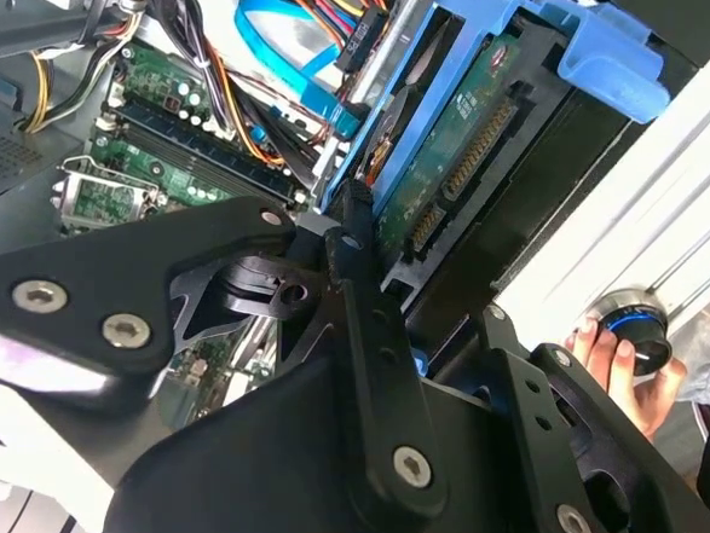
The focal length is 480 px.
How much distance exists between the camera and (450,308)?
12.1 cm

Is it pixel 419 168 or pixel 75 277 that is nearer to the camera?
pixel 75 277

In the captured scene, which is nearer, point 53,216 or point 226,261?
point 226,261

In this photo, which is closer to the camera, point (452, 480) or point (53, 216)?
point (452, 480)

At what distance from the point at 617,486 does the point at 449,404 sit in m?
0.04

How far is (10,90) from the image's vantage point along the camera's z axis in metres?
0.35

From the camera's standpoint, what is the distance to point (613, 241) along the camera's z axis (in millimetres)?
409

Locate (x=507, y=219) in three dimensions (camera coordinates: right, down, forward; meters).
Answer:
(0.035, -0.011, 0.110)

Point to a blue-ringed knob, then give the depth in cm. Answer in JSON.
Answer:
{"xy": [631, 324], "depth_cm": 41.5}

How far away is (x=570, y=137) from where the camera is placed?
3.91 inches

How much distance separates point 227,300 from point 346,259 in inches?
1.11

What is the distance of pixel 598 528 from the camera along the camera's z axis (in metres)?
0.07

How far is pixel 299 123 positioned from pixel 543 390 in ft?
0.86

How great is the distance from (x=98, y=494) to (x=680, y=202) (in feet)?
1.48

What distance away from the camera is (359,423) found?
2.61 inches

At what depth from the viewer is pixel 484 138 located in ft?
0.34

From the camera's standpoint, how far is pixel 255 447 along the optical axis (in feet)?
0.21

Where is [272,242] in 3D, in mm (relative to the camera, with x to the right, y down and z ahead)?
(-18, -5, 105)
